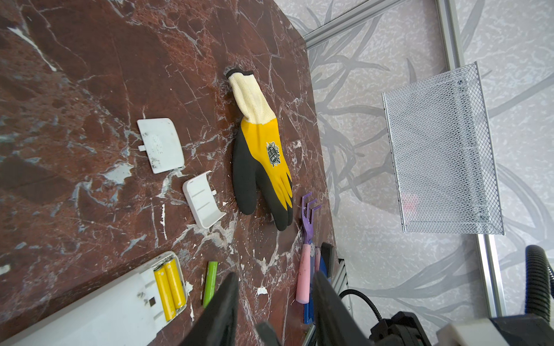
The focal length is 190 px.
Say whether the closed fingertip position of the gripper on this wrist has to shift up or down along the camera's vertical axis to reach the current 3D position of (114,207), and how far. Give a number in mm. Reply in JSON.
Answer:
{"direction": "up", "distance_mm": 24}

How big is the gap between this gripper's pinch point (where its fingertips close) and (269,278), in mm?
249

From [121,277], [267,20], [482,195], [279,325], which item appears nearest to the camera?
[121,277]

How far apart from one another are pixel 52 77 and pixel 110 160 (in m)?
0.062

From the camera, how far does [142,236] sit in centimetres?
17.2

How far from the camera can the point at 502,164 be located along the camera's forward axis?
1.566 feet

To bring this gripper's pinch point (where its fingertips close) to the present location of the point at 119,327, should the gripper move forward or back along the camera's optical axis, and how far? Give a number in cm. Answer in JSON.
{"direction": "forward", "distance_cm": 4.4}

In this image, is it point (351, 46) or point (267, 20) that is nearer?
point (267, 20)

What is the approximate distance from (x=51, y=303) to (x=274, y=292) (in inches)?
10.57

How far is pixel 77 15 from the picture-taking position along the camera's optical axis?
0.504ft

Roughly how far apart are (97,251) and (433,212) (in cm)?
68.0

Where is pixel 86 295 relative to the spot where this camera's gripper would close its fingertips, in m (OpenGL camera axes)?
(-0.133, -0.030, -0.043)

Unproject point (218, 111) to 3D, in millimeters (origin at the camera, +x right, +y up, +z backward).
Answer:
(-79, 79, -270)

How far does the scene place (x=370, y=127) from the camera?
61.8cm

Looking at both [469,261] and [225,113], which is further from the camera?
[469,261]

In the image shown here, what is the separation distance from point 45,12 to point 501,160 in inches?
31.56

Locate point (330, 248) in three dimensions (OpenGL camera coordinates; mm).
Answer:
(118, -153, -419)

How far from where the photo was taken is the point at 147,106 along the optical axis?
190mm

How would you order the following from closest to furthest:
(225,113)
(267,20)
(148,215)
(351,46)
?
1. (148,215)
2. (225,113)
3. (267,20)
4. (351,46)

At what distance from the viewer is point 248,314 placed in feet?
0.876

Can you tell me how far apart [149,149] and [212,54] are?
16.5cm

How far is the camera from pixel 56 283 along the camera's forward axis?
0.419 ft

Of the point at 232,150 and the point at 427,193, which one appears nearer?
the point at 232,150

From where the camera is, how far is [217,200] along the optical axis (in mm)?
249

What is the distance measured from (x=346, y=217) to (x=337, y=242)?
0.095 meters

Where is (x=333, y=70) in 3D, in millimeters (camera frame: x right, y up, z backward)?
(195, 323, -660)

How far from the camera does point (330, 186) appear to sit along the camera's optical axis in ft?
2.276
